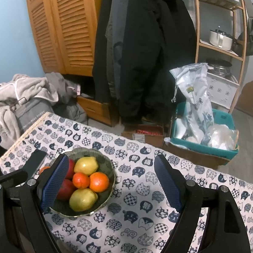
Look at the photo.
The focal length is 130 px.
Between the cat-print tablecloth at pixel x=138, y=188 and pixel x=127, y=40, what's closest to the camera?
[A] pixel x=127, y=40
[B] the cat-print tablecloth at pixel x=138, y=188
B
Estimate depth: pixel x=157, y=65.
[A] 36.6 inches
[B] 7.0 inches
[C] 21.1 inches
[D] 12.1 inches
C
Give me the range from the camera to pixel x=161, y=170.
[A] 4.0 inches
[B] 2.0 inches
A
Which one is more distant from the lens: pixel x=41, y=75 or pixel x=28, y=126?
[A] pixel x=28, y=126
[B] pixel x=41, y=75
B
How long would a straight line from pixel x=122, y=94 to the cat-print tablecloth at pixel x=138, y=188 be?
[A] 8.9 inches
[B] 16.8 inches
B
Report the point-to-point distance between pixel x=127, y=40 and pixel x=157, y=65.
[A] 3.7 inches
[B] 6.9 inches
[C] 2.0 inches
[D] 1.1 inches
B
